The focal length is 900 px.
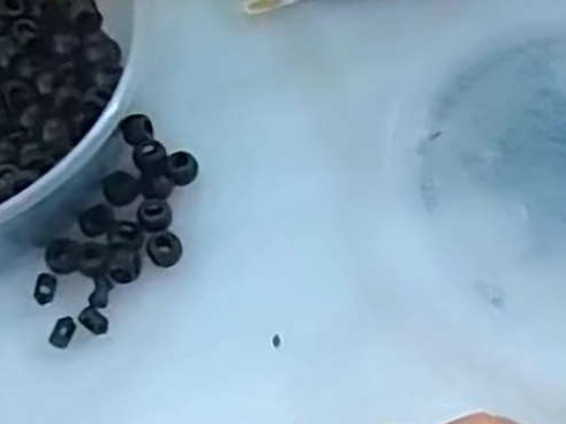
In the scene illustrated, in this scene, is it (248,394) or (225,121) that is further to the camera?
(225,121)

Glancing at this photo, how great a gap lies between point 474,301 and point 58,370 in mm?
208

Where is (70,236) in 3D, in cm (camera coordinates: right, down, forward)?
(-11.0, 1.3, 45.7)

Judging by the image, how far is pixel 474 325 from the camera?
0.443m

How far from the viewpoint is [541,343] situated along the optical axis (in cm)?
44.3

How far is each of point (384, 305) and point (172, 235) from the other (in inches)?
4.50

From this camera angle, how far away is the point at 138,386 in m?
0.430

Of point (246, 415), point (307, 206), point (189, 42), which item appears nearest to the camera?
point (246, 415)

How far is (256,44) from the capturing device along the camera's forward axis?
52.7 cm

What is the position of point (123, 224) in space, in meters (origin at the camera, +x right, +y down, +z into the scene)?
(-0.082, 0.006, 0.457)

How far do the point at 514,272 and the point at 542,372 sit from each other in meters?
0.054

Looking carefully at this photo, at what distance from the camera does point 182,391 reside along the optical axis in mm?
430

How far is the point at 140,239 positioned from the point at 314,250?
0.294ft

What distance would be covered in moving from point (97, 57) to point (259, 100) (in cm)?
9.4

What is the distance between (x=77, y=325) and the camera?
43.8 centimetres

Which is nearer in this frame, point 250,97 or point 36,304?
point 36,304

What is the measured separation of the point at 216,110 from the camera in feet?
1.644

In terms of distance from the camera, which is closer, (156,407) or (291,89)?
(156,407)

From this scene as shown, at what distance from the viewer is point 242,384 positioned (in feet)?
1.416

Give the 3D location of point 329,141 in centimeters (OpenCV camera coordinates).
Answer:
(2.5, -3.9, 49.5)

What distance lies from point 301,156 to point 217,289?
90mm

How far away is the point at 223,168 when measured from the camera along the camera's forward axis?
19.09 inches

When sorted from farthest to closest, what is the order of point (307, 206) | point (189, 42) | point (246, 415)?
point (189, 42)
point (307, 206)
point (246, 415)
